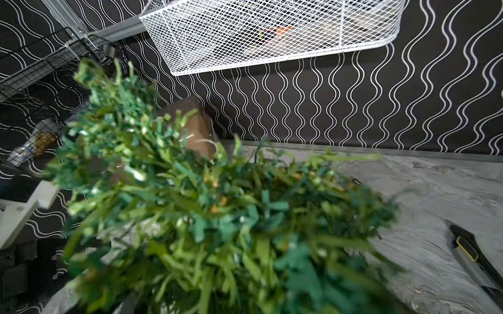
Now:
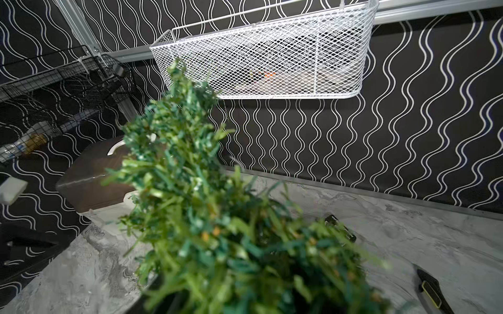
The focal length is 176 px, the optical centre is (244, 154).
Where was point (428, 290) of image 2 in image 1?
[463, 245]
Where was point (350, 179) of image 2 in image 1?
[372, 139]
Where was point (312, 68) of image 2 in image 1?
[338, 13]
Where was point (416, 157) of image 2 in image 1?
[452, 107]
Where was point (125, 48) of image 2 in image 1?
[111, 24]
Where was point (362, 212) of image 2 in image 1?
[387, 172]
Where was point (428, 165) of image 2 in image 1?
[465, 114]
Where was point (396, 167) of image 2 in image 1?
[426, 121]
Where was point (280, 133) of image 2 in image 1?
[294, 98]
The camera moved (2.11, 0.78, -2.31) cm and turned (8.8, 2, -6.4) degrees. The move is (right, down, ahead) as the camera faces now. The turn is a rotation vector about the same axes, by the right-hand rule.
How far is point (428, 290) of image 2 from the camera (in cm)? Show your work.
Same point in image 1: (463, 245)
Lens distortion: small, but non-square pixels can throw off triangulation
Depth by eye ~ 30.3 cm
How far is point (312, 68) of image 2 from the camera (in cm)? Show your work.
Same point in image 1: (338, 13)
Lens distortion: small, but non-square pixels can throw off triangulation
Depth by eye ~ 26.7 cm
